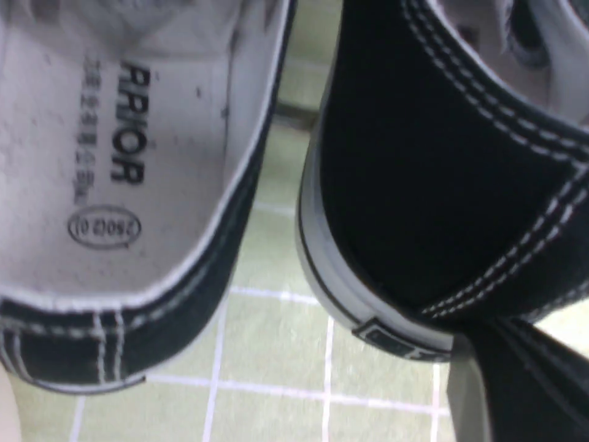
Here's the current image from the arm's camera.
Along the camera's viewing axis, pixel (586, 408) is 9 cm out.
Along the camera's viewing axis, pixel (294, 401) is 23 cm out.
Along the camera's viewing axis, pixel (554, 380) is 9 cm out.
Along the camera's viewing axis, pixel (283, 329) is 24 cm out.
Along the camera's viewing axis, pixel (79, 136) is 15 cm out.
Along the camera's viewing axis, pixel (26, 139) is 14 cm out.
